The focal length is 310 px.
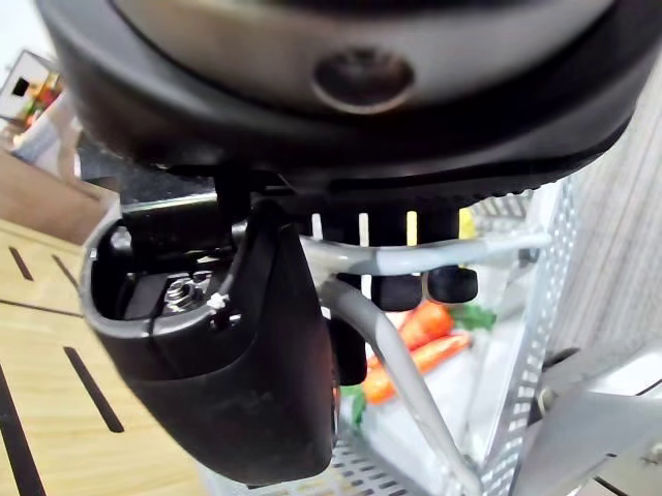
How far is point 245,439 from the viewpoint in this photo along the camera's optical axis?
64 millimetres

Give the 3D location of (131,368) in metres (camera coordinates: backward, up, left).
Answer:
(-0.050, -0.018, 0.033)

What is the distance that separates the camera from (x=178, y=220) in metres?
0.06

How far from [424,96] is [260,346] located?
2.02 inches

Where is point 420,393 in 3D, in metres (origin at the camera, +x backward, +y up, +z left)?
(-0.116, -0.052, -0.031)

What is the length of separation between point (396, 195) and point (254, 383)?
0.05 meters

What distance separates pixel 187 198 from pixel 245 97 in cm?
2.0

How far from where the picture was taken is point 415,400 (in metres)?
0.12

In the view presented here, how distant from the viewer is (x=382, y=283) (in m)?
0.12

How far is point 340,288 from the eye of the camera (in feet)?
0.32

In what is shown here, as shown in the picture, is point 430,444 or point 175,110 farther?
point 430,444

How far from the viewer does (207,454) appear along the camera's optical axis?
0.216 feet

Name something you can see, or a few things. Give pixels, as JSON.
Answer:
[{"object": "carrot", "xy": [419, 342]}]

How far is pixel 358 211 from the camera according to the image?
91 millimetres

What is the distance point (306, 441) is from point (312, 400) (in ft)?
0.04

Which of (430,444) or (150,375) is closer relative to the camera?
(150,375)

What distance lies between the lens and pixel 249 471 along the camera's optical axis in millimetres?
75
